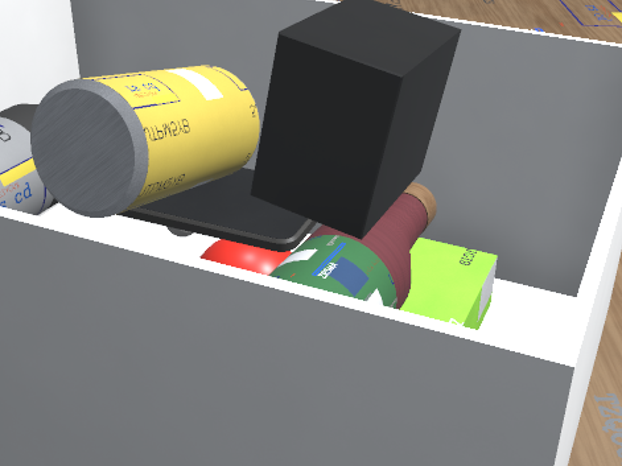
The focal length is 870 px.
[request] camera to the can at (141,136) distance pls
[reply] roughly 401 millimetres
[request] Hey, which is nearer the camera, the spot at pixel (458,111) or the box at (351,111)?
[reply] the box at (351,111)
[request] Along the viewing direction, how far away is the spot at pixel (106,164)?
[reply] roughly 408 millimetres
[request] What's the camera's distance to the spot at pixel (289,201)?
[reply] roughly 427 millimetres
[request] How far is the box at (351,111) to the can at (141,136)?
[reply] roughly 97 millimetres
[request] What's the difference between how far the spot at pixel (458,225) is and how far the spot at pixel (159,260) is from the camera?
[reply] roughly 290 millimetres
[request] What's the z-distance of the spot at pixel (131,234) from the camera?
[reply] roughly 615 millimetres
